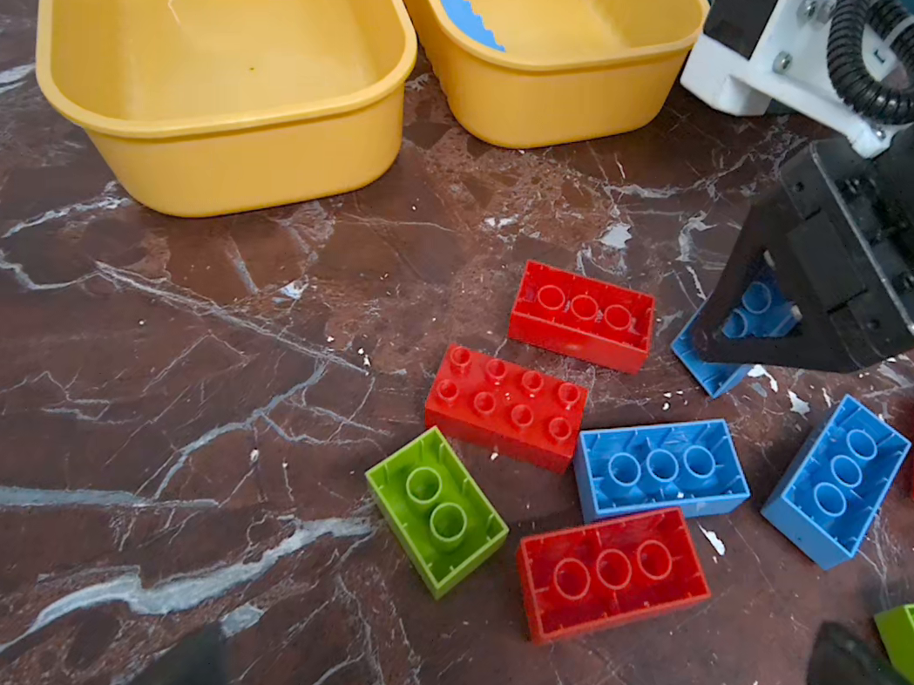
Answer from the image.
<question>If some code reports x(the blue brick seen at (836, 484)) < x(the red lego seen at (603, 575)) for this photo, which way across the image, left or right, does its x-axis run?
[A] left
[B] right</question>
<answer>A</answer>
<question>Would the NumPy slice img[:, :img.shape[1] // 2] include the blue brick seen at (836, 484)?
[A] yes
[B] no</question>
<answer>B</answer>
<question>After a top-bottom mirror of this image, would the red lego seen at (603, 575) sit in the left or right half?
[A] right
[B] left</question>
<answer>A</answer>
